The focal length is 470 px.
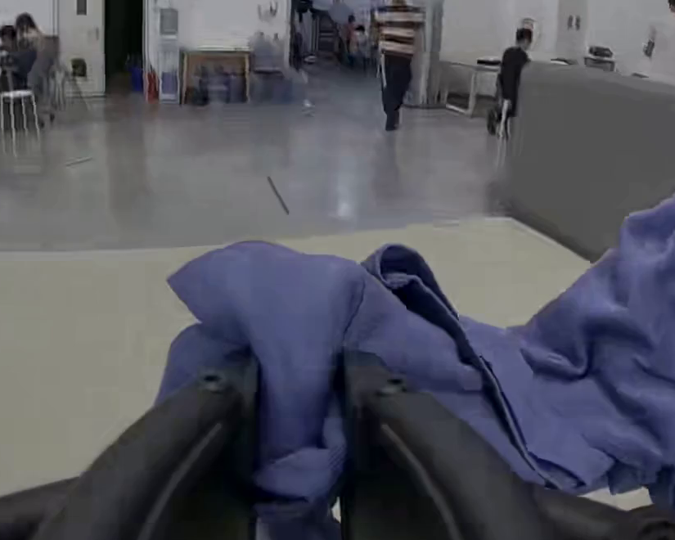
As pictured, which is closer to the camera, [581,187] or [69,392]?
[69,392]

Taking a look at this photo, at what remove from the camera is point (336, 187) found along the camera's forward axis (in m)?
3.217

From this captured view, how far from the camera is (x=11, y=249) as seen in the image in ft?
6.371

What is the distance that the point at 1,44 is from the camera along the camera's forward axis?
11.978 ft

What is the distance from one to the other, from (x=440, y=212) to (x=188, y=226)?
60.65 inches

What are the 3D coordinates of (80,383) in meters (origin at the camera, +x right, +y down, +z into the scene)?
(-0.410, 0.205, 0.682)

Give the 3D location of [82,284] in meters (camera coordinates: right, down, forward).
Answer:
(-0.556, 0.054, 0.929)

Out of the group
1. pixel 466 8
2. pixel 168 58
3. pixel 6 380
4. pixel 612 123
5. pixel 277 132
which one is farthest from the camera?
pixel 466 8

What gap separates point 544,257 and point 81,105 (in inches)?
241.19

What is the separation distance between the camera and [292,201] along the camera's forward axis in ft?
9.537

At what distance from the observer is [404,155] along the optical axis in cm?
413.0

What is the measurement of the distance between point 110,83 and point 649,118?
7.180 metres

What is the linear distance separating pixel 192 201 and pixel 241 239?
0.633 m

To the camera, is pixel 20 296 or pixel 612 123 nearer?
pixel 20 296

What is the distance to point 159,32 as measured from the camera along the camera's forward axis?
18.262 feet

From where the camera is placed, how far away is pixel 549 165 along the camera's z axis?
1261 millimetres

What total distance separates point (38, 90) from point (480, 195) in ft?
14.767

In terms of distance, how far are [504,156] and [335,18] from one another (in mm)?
4434

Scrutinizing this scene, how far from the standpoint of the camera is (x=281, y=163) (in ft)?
11.964

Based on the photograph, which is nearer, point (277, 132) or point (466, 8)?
point (277, 132)

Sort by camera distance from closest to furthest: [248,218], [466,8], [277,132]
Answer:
[248,218], [277,132], [466,8]

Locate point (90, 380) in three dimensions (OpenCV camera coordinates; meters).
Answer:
(-0.397, 0.201, 0.693)

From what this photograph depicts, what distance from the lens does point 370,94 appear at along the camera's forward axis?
23.915 ft
